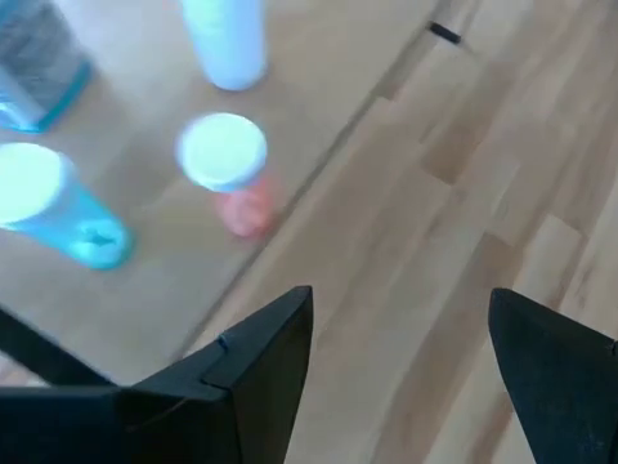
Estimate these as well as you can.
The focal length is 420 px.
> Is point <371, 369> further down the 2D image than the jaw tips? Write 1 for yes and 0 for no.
1
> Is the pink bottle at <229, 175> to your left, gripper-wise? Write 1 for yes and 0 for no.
1
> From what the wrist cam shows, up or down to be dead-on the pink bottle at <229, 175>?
up
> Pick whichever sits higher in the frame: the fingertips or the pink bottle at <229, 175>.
the pink bottle at <229, 175>
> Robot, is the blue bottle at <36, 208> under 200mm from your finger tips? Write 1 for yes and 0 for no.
1
